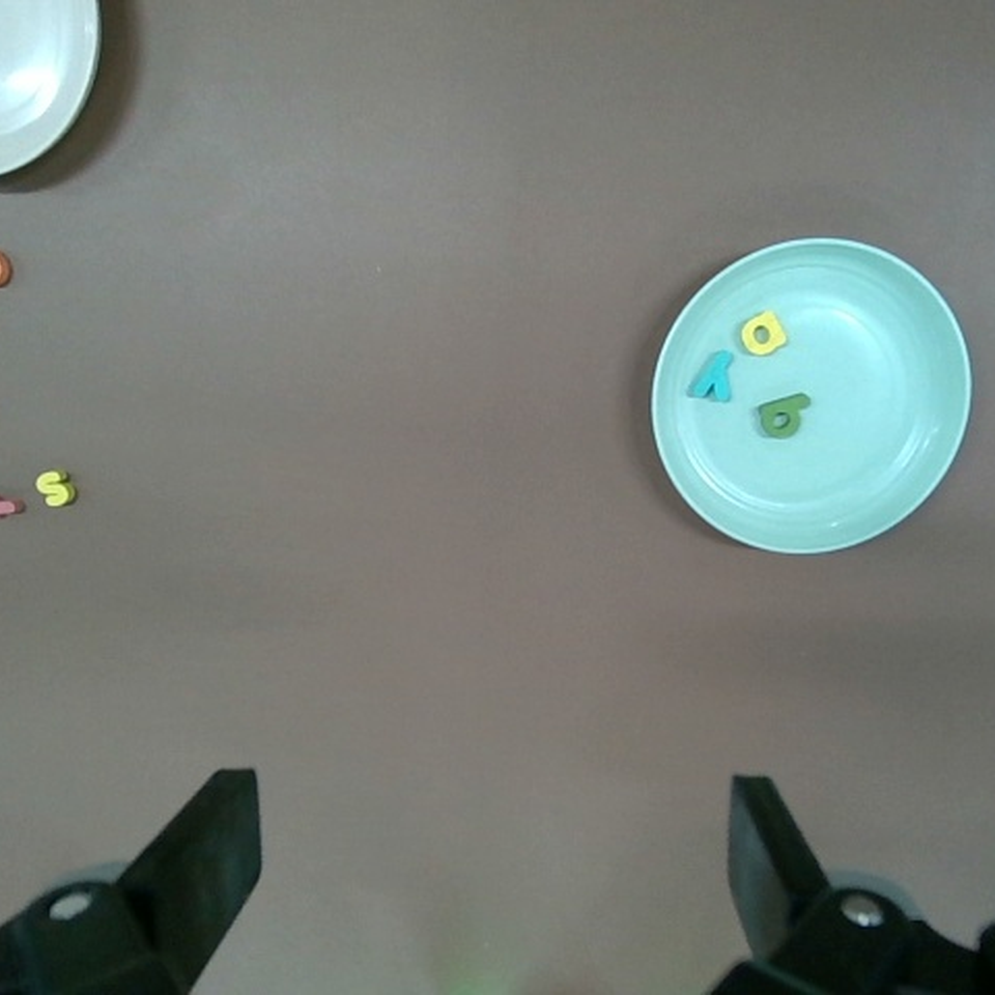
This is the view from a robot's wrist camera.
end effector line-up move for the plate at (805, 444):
Right: 7 inches / up: 2 inches
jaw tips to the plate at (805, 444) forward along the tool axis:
15 inches
